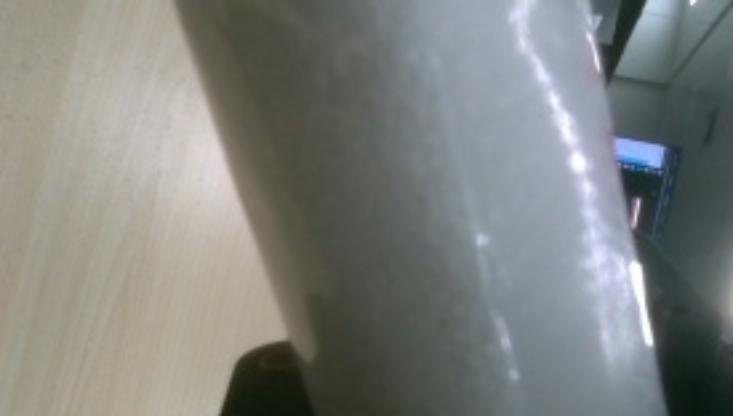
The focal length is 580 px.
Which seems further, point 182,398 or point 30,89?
point 182,398

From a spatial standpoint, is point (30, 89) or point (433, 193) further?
point (30, 89)

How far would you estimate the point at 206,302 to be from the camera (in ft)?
1.251

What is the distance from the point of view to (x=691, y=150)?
328.7 centimetres

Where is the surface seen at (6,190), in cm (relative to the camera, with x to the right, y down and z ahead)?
(-12.8, -0.6, 22.5)

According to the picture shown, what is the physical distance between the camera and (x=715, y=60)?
321.1cm

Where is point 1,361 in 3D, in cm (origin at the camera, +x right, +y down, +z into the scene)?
(-13.9, 5.9, 23.9)

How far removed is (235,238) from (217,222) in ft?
0.099

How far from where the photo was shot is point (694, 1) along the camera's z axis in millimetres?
3247

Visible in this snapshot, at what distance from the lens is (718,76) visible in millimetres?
3217

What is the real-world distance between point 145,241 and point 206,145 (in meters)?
0.067

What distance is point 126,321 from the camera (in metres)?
0.307

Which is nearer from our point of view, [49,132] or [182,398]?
[49,132]

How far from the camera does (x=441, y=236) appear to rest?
2.05 inches

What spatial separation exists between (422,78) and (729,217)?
3603 millimetres

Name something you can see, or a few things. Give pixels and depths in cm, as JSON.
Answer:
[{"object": "bag", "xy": [462, 214], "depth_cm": 5.2}]

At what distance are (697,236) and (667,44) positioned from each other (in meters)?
1.165

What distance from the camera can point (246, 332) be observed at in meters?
0.450
